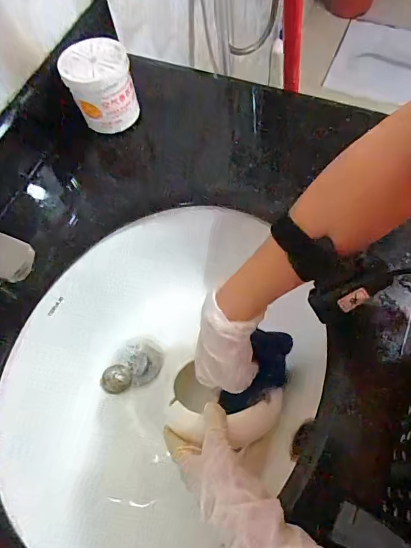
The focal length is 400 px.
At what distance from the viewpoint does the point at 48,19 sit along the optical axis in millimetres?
512

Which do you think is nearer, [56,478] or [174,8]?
[56,478]

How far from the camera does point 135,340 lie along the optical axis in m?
0.565

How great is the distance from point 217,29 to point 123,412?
79.6cm

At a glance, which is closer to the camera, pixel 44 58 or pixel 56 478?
pixel 56 478

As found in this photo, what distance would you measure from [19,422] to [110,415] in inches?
4.37

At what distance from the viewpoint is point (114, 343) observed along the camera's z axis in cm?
54.4

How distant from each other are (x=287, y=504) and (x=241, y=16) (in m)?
0.935

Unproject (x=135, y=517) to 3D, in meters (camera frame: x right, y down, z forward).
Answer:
(-0.073, 0.253, 0.407)

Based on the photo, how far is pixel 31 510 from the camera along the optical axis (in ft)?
1.229

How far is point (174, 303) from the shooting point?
57.5 centimetres

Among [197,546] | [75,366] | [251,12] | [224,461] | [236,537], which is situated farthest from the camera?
[251,12]

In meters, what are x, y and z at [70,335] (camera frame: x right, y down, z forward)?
(-0.164, 0.077, 0.497)

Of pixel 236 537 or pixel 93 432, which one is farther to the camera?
pixel 93 432

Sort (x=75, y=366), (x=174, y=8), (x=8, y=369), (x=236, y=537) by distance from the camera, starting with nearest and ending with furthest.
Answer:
(x=236, y=537)
(x=8, y=369)
(x=75, y=366)
(x=174, y=8)

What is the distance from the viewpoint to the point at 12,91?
467 millimetres

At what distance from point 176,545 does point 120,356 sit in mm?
247

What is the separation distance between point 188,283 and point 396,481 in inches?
13.63

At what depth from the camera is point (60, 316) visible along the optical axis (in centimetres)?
48.7

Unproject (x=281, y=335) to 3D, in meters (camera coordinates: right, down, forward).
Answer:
(0.085, 0.070, 0.441)

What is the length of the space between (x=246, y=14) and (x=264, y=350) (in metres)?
0.790

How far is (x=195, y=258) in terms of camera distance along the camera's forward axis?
554 millimetres

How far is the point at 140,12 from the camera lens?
2.374 feet
